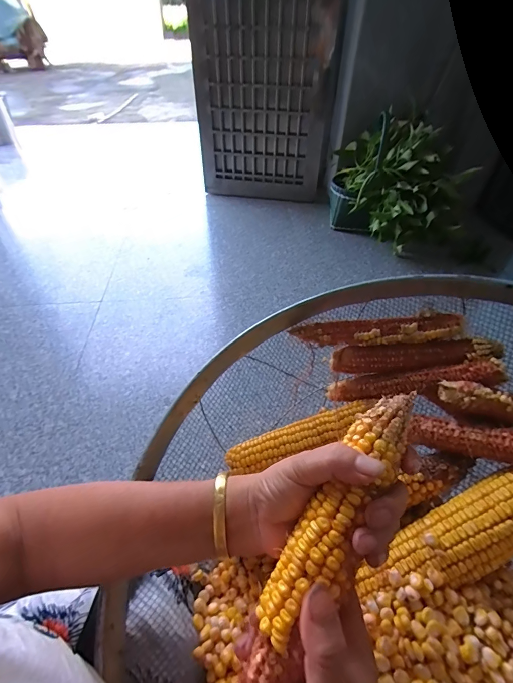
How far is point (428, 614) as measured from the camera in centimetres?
25.0

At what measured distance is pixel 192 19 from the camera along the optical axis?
4.505 ft

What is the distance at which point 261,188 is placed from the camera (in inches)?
67.18

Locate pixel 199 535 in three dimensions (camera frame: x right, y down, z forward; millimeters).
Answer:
(-42, 145, 252)

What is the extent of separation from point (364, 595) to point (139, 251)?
1.36 metres

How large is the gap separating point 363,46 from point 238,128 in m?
0.57

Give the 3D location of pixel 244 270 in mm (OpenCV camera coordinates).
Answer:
(-46, -276, 1315)

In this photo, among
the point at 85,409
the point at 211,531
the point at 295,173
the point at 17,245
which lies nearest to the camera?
the point at 211,531

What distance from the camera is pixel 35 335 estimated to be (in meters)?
1.05

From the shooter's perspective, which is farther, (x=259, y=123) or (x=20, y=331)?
(x=259, y=123)

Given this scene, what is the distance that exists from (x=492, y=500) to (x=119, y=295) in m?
1.18

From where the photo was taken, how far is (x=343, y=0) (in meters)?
1.26

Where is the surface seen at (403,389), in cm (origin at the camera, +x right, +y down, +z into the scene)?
(15.5, 5.1, 35.7)

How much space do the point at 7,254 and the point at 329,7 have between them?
1553 mm

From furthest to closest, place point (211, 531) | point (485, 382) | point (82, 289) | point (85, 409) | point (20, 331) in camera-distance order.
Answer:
point (82, 289), point (20, 331), point (85, 409), point (485, 382), point (211, 531)

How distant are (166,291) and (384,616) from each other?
1.13m

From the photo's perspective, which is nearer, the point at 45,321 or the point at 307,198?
the point at 45,321

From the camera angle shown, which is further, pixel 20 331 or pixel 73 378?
pixel 20 331

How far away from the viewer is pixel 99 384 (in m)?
0.93

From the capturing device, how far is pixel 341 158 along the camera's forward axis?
151.3cm

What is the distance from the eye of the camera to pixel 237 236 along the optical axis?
1471mm

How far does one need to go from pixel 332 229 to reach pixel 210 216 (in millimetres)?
588

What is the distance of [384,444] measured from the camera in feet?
0.72
